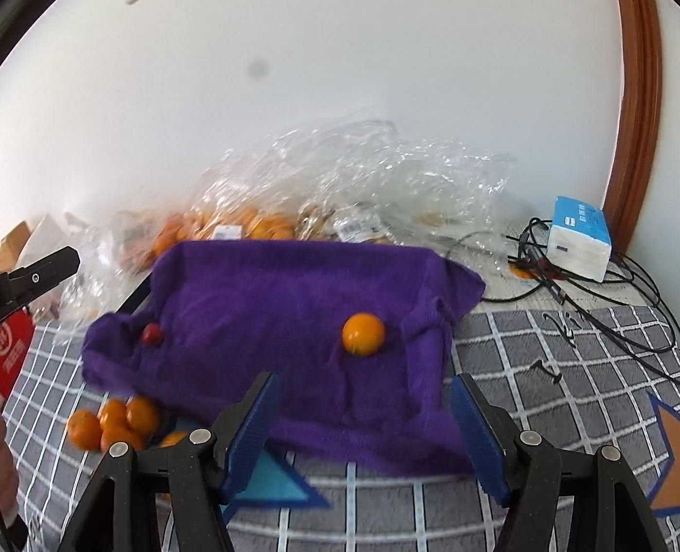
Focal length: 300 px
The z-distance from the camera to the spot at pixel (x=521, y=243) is 35.0 cm.
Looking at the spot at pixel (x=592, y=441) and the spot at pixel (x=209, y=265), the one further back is the spot at pixel (x=209, y=265).
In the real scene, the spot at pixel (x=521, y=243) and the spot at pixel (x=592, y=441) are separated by 27.9 cm, point to point.
